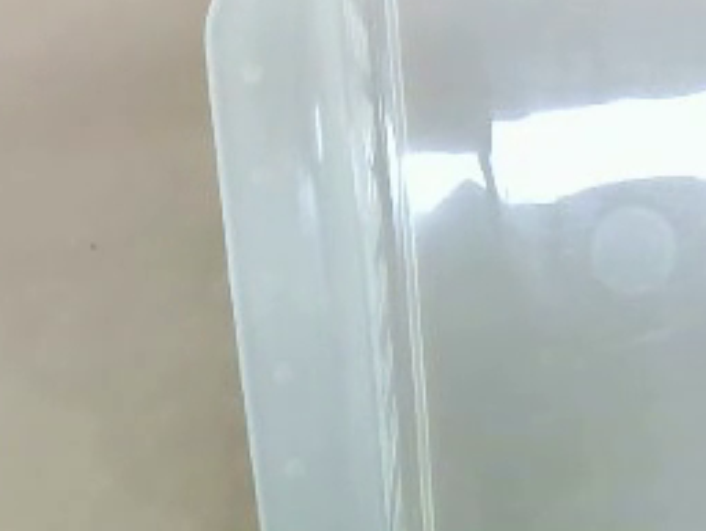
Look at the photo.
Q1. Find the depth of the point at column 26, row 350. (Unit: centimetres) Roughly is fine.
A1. 18 centimetres

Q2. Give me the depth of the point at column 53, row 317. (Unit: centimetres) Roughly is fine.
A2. 18 centimetres

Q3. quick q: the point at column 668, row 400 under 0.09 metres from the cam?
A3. no

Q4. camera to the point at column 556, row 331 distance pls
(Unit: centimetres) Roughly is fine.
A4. 18 centimetres

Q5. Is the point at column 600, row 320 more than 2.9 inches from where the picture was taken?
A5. yes

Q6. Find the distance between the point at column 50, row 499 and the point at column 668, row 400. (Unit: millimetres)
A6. 121 millimetres

